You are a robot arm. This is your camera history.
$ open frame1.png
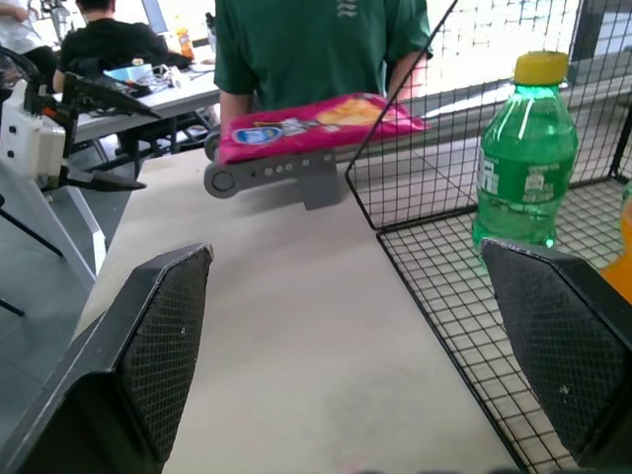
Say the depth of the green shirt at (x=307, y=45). approx. 86 cm
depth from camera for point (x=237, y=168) approx. 42 cm
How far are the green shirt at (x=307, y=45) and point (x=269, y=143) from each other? approx. 55 cm
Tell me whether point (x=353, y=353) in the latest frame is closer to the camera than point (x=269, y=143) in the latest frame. yes
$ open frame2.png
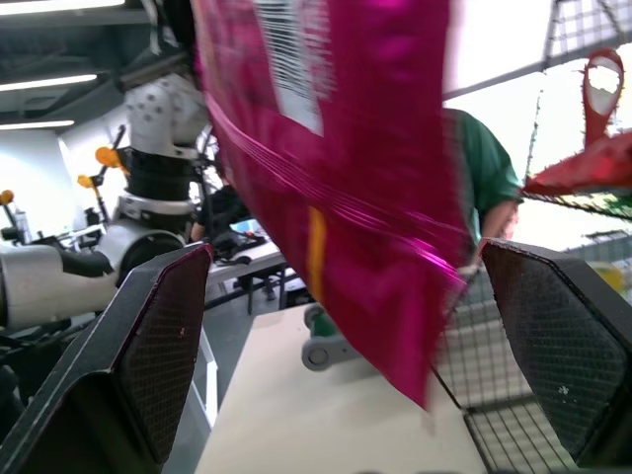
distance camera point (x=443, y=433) approx. 37 cm
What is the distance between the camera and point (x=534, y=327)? approx. 8 cm
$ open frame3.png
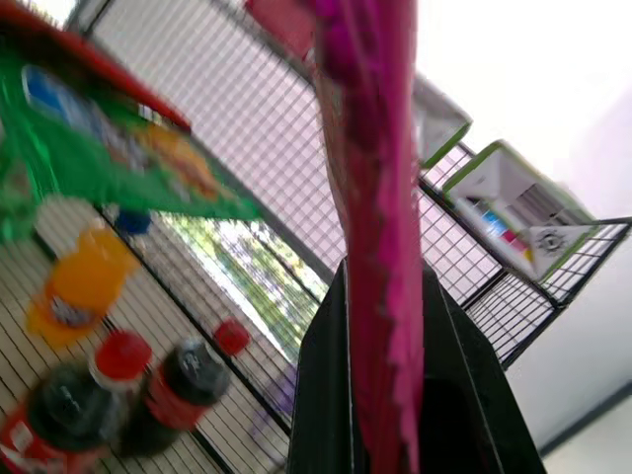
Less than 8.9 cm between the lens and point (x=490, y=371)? yes
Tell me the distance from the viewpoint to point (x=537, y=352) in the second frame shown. approx. 8 cm
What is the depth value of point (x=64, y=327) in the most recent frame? approx. 35 cm
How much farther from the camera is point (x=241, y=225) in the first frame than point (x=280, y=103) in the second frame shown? 33 cm
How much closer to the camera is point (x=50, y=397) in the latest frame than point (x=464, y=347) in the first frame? 4 cm
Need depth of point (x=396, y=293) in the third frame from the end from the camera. approx. 32 cm
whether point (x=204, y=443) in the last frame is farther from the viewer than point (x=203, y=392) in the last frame yes
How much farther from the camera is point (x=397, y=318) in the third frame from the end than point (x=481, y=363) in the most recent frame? 24 cm
